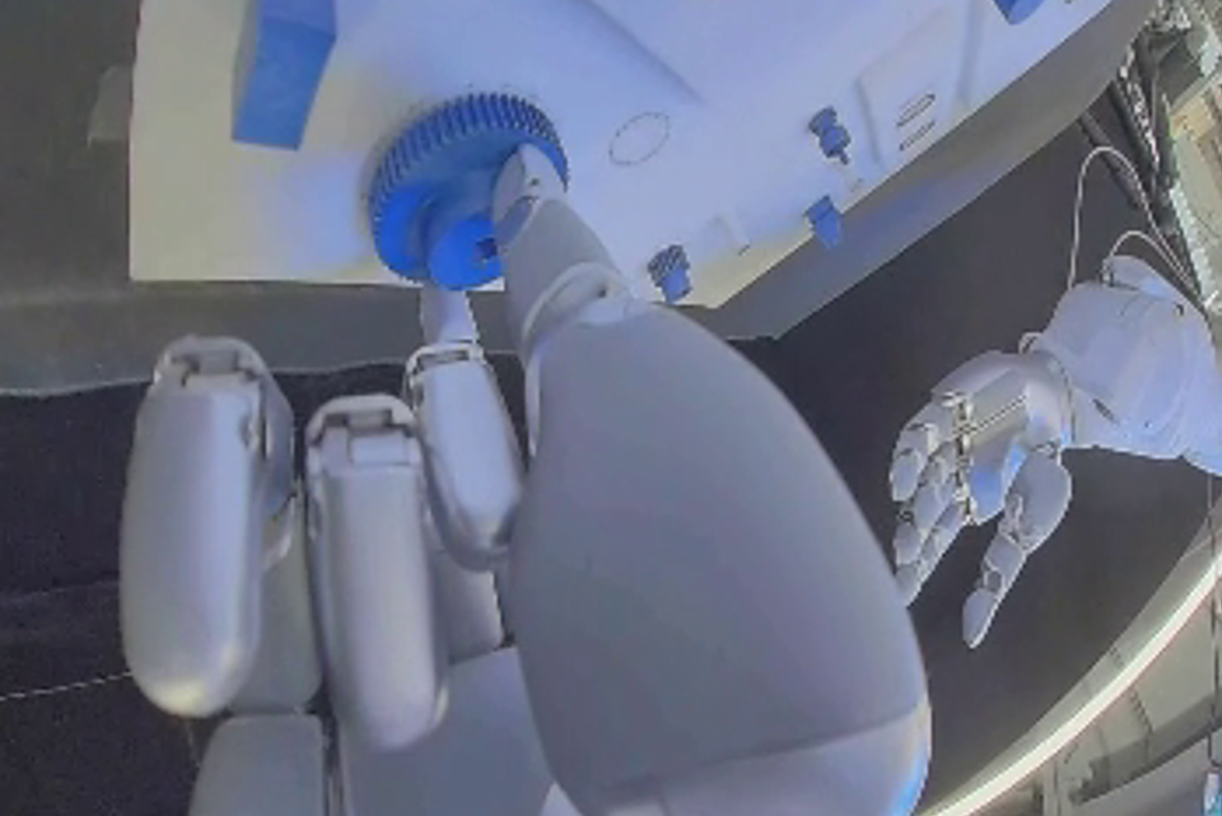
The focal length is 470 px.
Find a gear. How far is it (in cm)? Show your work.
Position in the image: (470, 190)
Opposite edges: (401, 276), (515, 96)
Apparent size = √((515 − 401)² + (276 − 96)²) = 213 px
True size ≈ 5.5 cm
Depth = focal length × true size / apparent size = 470 × 5.5 / 213 = 12.1 cm
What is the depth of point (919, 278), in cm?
69.7
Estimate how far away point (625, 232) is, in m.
0.219
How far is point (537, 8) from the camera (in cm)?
9.9
